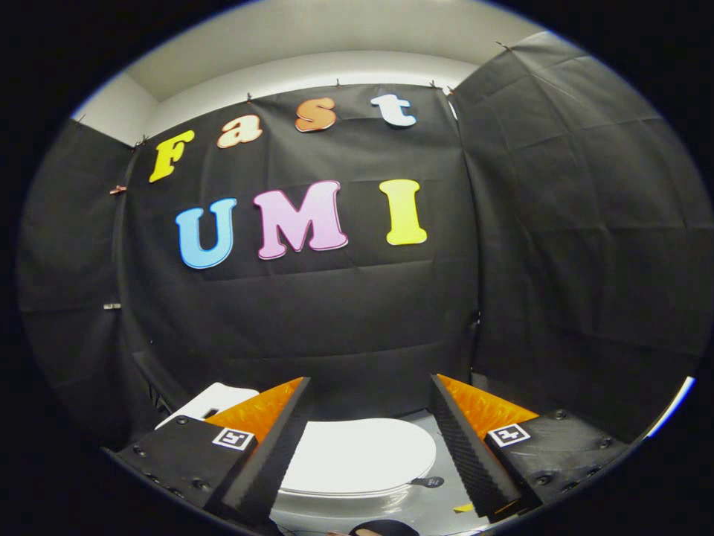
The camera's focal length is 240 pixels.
Estimate depth: the point at (359,224).
A: 0.875 m
B: 0.429 m
Answer: A
How distant is the white block at (210,400) from the white toilet lid at (358,455)?
A: 1.188 m
B: 0.237 m
C: 0.694 m
D: 0.406 m
Answer: D
Compute the depth of the point at (376,101) in camera coordinates.
A: 2.705 m
B: 0.909 m
C: 1.568 m
Answer: B
Need depth of the white block at (210,400) from the camera.
A: 0.132 m
B: 0.456 m
C: 0.071 m
D: 0.246 m
Answer: B
For this image, determine the depth of the white toilet lid at (358,455).
A: 0.399 m
B: 0.864 m
C: 0.587 m
D: 0.271 m
Answer: A
